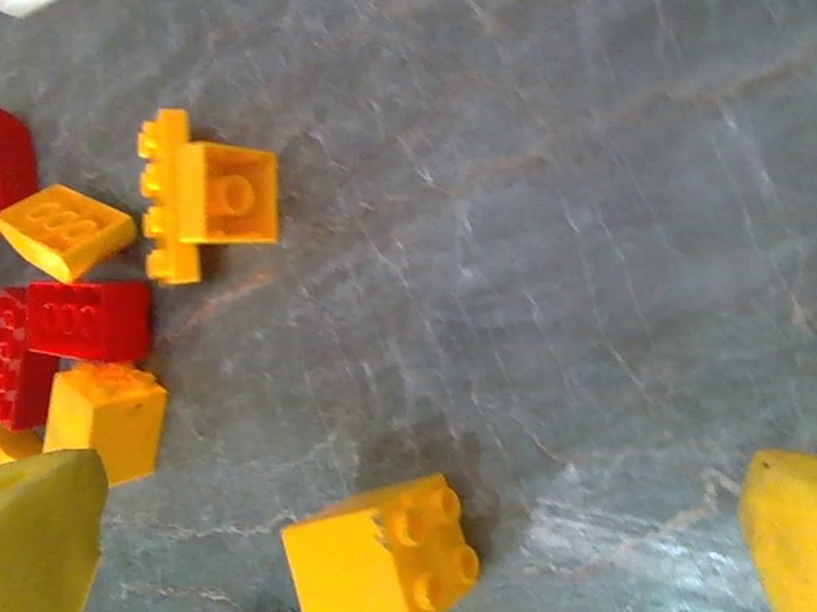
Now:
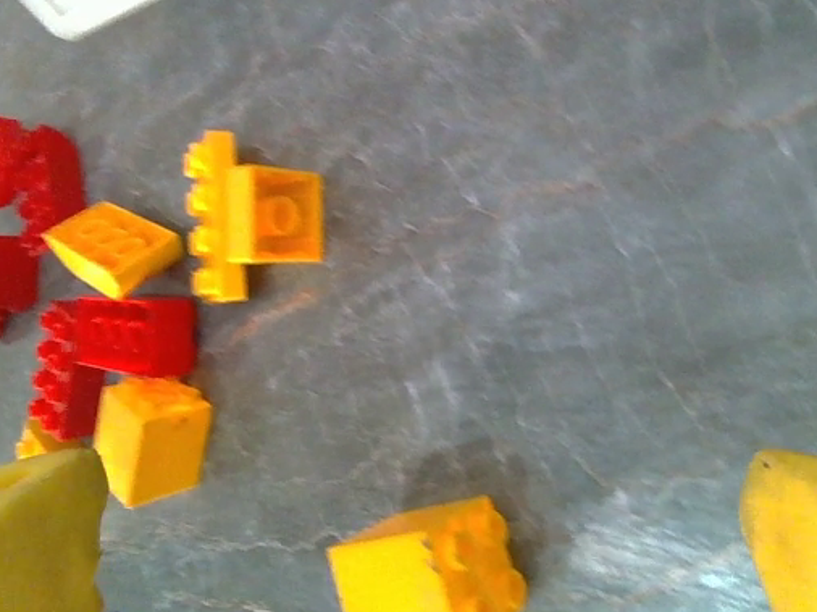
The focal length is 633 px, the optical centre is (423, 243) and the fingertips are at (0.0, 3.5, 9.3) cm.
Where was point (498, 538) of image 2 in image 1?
[451, 515]
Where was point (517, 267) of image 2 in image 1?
[470, 243]
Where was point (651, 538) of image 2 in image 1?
[601, 510]
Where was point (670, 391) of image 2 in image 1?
[620, 364]
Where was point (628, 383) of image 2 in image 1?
[579, 357]
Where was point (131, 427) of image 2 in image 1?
[82, 413]
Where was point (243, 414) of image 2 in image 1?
[198, 398]
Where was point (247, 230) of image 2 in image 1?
[200, 209]
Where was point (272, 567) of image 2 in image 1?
[228, 553]
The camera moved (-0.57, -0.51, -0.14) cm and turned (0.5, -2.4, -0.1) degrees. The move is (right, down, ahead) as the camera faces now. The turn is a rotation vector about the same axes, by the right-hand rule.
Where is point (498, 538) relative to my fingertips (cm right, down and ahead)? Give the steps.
Match in image 1: (451, 515)
Lens distortion: small
With the camera's turn undone = (451, 515) rotated by (-0.5, 2.4, 0.1) degrees = (477, 522)
Parallax in x = 477 - 498 = -21 px
Pixels from centre = 477 - 423 = 54 px
Depth = (focal length * move right - pixels from centre * move ahead) / parallax = (633 * (-0.57) - 54 * (-0.14)) / (-21) = (-360.81 - (-7.56)) / (-21) = -353.25 / (-21) = 16.8 cm
Right of the camera = (x - centre x) * depth / focal length = (498 - 423) * 16.8 / 633 = 2.0 cm
Down from the camera = (y - centre y) * depth / focal length = (538 - 243) * 16.8 / 633 = 7.8 cm
Offset = (right, down, depth) - fingertips = (2.0, 7.8, 16.8) - (0.0, 3.5, 9.3) = (2.0, 4.3, 7.5) cm
If I closed now, would that point be between the fingertips? no
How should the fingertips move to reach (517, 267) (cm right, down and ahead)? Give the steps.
Match in image 1: (470, 243)
Lens distortion: small
With the camera's turn undone = (470, 243) rotated by (-0.5, 2.4, 0.1) degrees = (497, 249)
Parallax in x = 497 - 517 = -20 px
Pixels from centre = 497 - 423 = 74 px
Depth = (focal length * move right - pixels from centre * move ahead) / parallax = (633 * (-0.57) - 74 * (-0.14)) / (-20) = (-360.81 - (-10.36)) / (-20) = -350.45 / (-20) = 17.5 cm
Right of the camera = (x - centre x) * depth / focal length = (517 - 423) * 17.5 / 633 = 2.6 cm
Down from the camera = (y - centre y) * depth / focal length = (267 - 243) * 17.5 / 633 = 0.7 cm
Offset = (right, down, depth) - fingertips = (2.6, 0.7, 17.5) - (0.0, 3.5, 9.3) = (2.6, -2.8, 8.2) cm
If I closed now, would that point be between the fingertips? no
